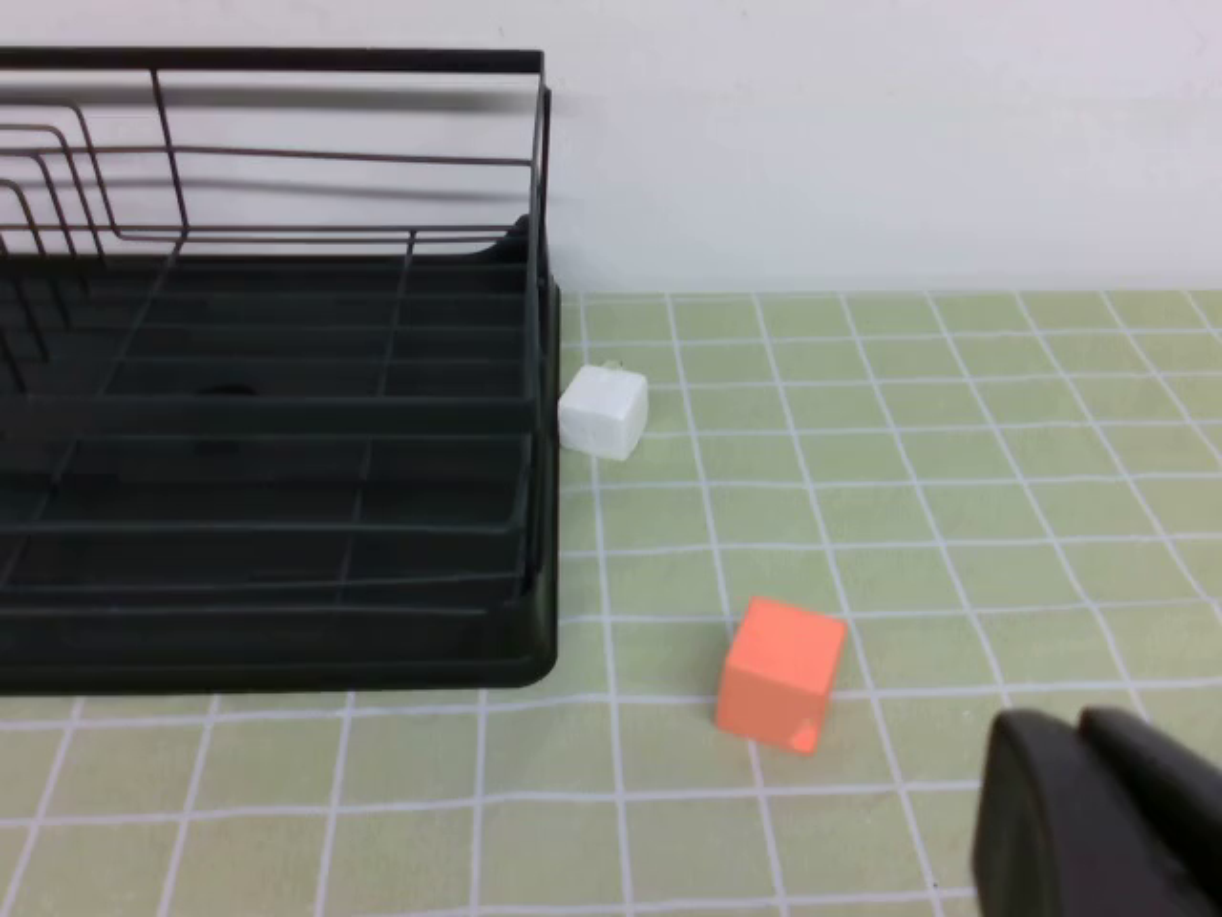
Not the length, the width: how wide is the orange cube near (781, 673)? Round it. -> I'd say 4 cm.
